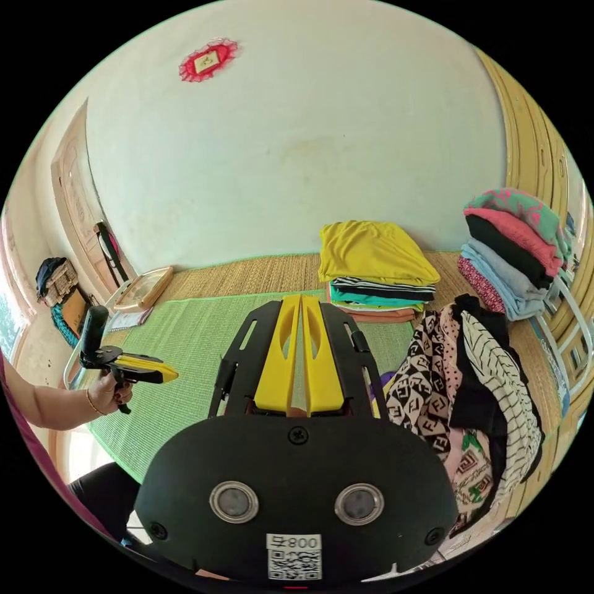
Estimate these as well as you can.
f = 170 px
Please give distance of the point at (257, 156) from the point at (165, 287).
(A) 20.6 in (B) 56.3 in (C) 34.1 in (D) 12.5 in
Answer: C
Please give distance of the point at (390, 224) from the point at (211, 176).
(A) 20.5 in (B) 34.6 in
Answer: B
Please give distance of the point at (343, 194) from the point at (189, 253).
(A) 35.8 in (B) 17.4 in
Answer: A
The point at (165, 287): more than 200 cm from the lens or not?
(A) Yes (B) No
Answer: B
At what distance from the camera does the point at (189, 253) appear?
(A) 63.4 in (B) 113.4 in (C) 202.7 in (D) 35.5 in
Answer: D
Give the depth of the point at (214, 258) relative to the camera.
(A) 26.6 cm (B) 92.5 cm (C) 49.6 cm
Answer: B
